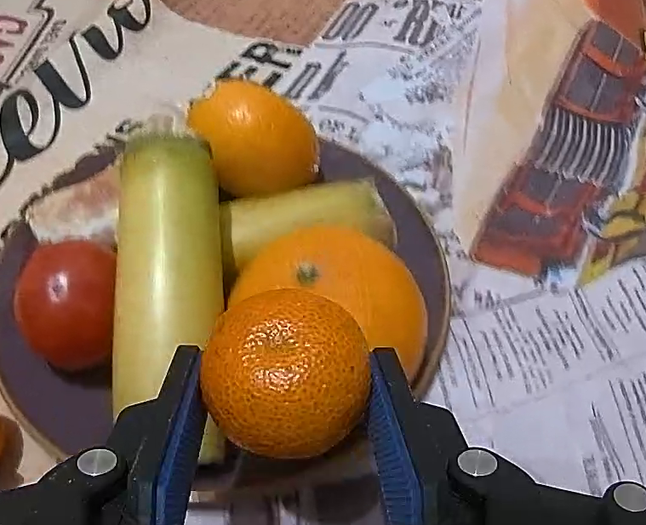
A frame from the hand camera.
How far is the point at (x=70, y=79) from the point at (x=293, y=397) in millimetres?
320
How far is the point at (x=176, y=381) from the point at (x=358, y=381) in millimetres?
37
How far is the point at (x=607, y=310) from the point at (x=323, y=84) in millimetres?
219
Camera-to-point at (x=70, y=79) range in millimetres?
322
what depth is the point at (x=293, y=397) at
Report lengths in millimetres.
98
